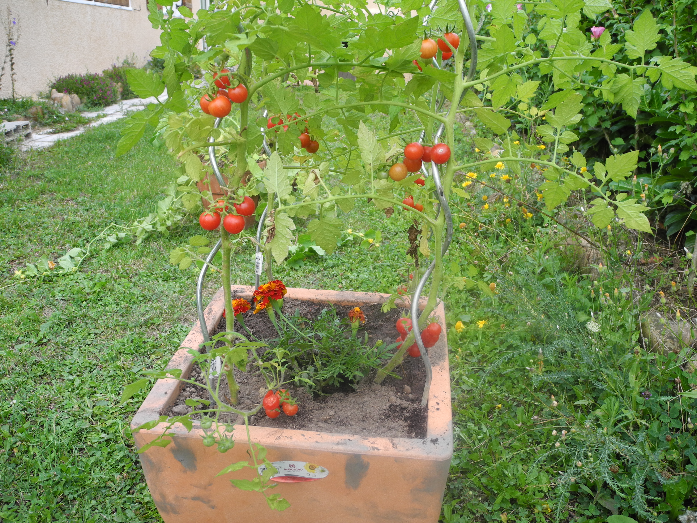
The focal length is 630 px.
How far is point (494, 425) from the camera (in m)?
1.123
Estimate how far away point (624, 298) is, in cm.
119.1
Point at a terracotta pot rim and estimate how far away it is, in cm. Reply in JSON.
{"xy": [314, 438], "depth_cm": 84.6}
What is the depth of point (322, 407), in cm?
95.2
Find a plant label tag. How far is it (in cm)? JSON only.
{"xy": [296, 471], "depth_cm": 84.5}
